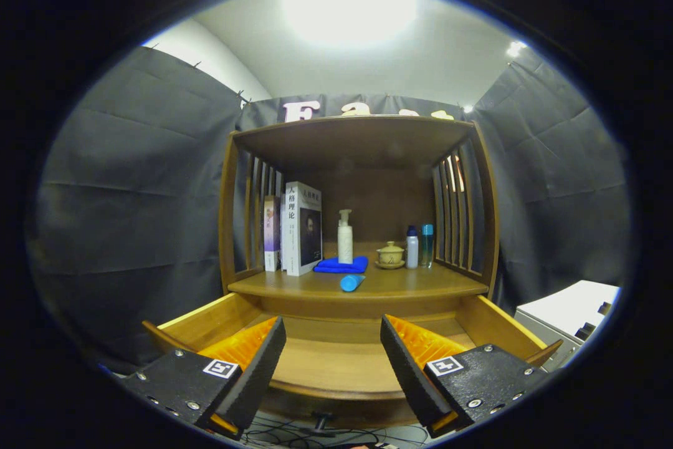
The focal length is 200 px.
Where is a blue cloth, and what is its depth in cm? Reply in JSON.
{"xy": [328, 265], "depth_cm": 53.8}
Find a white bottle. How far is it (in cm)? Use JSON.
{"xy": [345, 229], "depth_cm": 57.5}
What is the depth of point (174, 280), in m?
0.694
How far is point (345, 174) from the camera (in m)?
0.690
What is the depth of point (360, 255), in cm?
66.7
